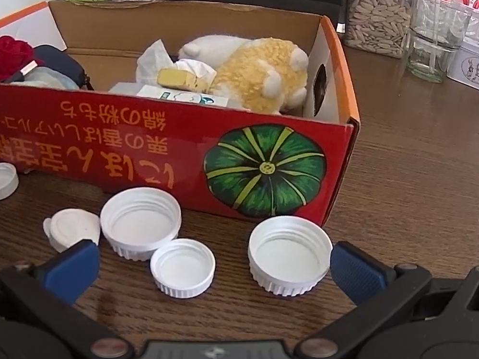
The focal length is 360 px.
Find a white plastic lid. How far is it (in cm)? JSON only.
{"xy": [184, 263], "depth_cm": 16.0}
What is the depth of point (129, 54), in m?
0.39
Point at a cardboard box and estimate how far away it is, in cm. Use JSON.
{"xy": [224, 161], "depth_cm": 17.1}
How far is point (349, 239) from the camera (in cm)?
18.7
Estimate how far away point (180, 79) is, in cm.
21.9
